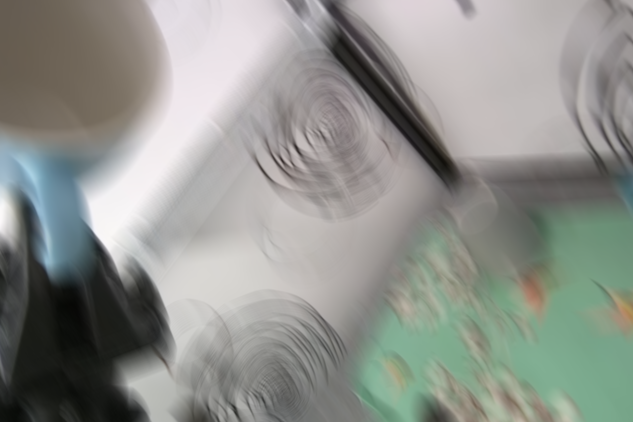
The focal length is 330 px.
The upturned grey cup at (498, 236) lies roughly 0.363 meters from the fingertips.
